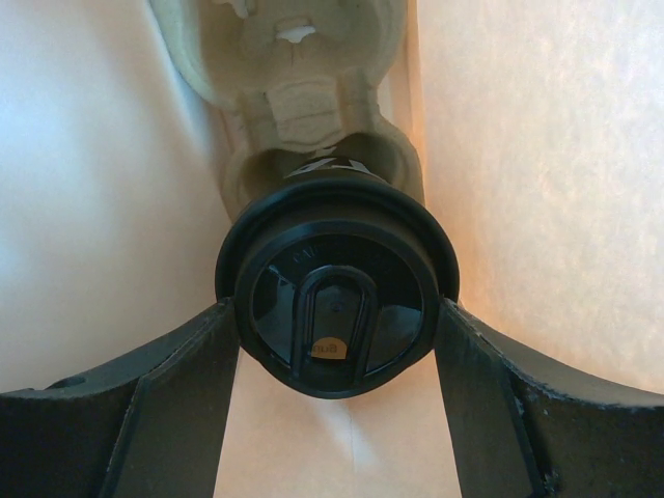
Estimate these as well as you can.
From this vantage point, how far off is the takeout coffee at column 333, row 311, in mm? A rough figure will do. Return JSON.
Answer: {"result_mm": 139}
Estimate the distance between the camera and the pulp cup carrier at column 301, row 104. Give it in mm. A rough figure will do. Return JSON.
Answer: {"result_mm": 164}
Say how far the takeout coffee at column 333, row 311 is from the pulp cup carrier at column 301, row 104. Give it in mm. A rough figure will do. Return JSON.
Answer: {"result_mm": 85}
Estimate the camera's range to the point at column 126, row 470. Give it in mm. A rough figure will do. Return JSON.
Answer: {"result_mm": 68}
